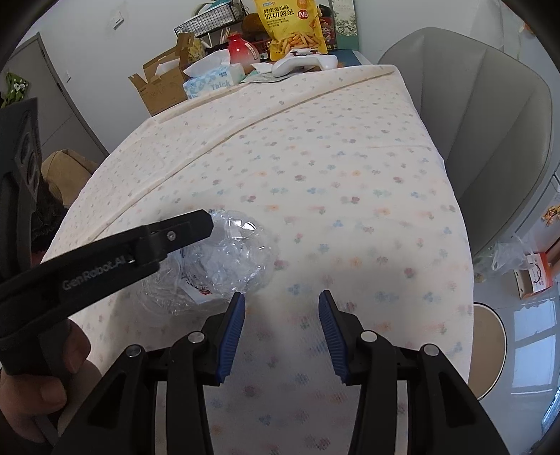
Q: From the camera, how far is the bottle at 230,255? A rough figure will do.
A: Roughly 0.15 meters
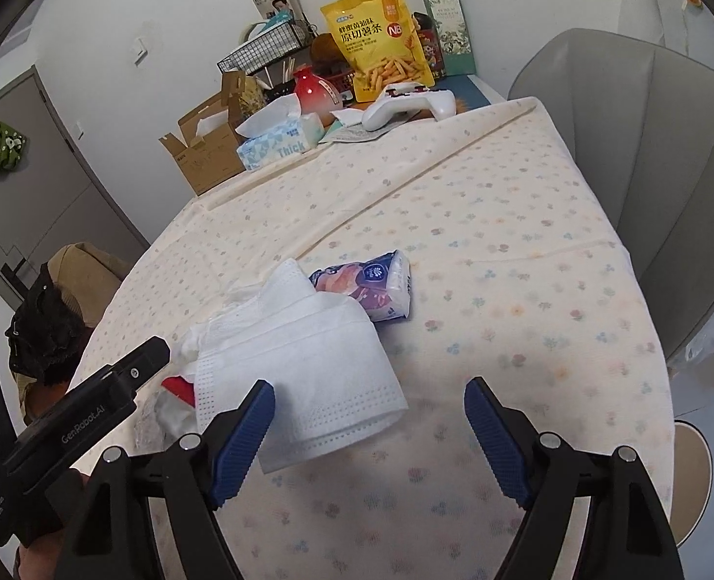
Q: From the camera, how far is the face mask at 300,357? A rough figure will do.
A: Roughly 0.12 meters
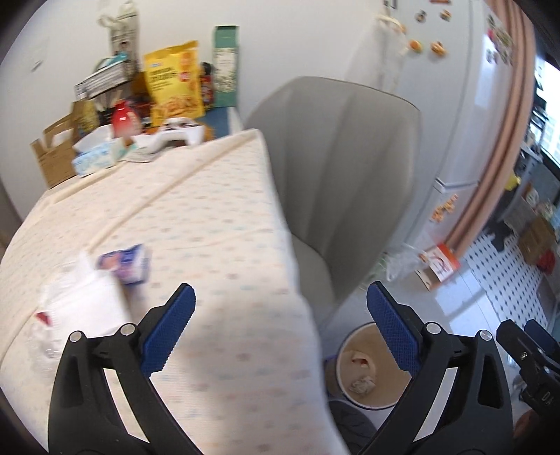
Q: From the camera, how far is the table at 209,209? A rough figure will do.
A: Roughly 0.29 meters
